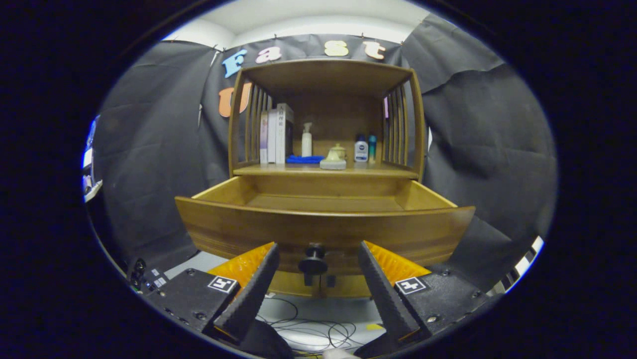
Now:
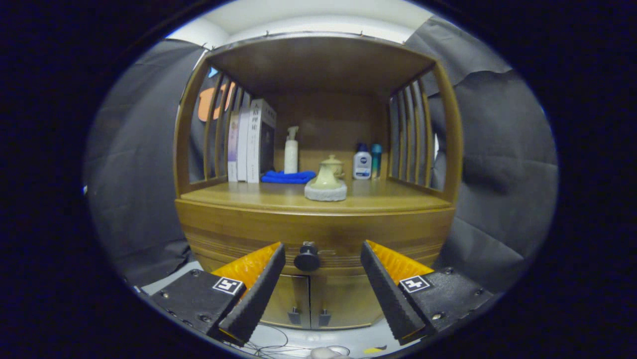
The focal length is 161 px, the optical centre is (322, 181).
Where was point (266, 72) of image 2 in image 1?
[286, 82]
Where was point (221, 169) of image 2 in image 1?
[253, 154]
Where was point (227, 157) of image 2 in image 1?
[260, 145]
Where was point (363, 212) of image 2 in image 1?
[354, 174]
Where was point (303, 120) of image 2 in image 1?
[315, 117]
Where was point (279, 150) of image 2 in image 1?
[297, 140]
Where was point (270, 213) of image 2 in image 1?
[299, 174]
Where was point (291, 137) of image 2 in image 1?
[307, 131]
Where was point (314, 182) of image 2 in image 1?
[325, 158]
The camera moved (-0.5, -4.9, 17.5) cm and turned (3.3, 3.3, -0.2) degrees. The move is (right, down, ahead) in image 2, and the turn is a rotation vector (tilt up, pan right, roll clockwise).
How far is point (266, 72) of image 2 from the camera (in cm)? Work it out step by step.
In image 1: (286, 82)
Lens distortion: too large to triangulate
Depth by eye ≈ 33.7 cm
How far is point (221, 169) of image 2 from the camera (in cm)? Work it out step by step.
In image 1: (253, 154)
Lens distortion: too large to triangulate
Depth by eye ≈ 38.4 cm
